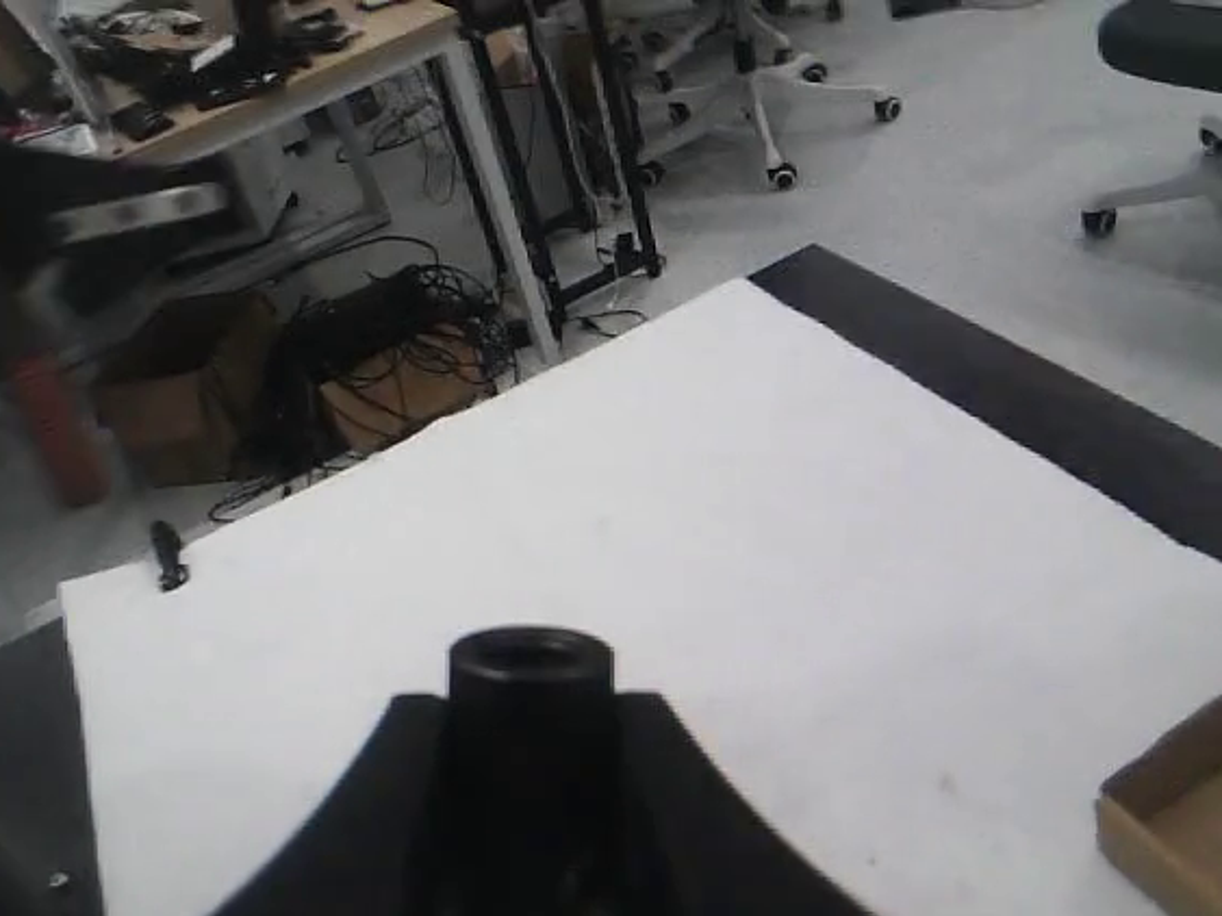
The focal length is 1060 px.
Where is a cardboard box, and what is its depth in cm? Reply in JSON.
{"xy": [176, 391], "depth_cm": 203.9}
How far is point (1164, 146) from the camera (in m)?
2.196
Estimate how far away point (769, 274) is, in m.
0.885
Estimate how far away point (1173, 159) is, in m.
2.153
